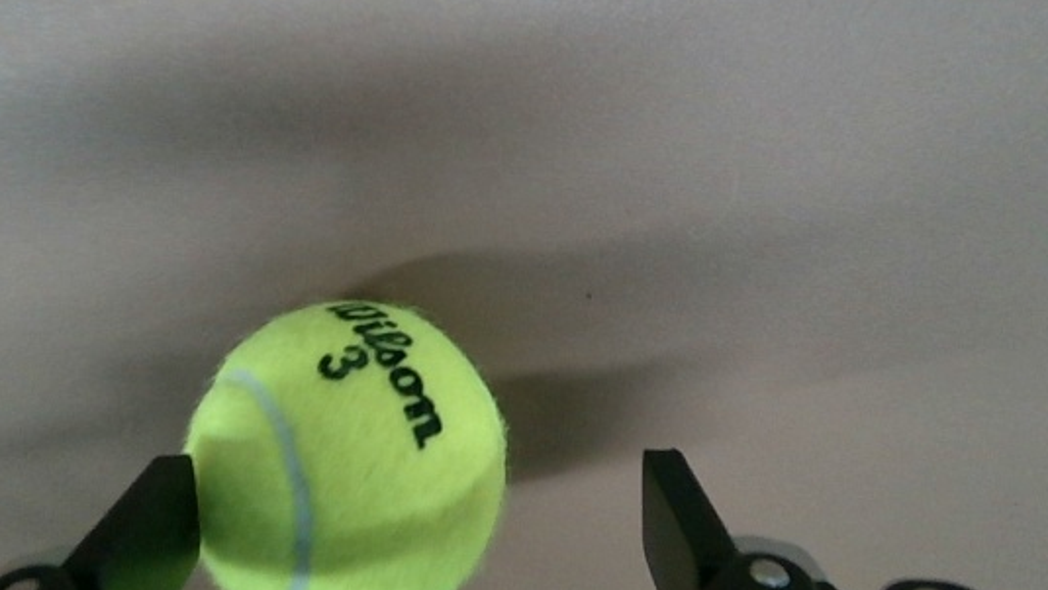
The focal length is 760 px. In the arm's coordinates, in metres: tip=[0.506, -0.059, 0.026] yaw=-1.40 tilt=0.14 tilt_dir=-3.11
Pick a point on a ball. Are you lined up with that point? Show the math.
Ball: at (349, 467)
Going straight down, the gripper lands at: (420, 471)
Error right in the picture ~ -0.010 m
Error up in the picture ~ 0.019 m
Picture right, in the arm's axes = (cos(yaw), sin(yaw)) = (cos(-1.40), sin(-1.40)) = (0.170, -0.985)
Picture up, in the arm's axes = (-sin(yaw), cos(yaw)) = (0.985, 0.170)
Move = error right * picture right + error up * picture up = -0.010 * (0.170, -0.985) + 0.019 * (0.985, 0.170) = (0.017, 0.013) m
Goal = tip + move = (0.506, -0.059) + (0.017, 0.013) = (0.523, -0.046) m
Length of the move = sqrt(0.017**2 + 0.013**2) = 0.021 m
Lined up (within 0.02 m)? 0.021 >= 0.02, so no
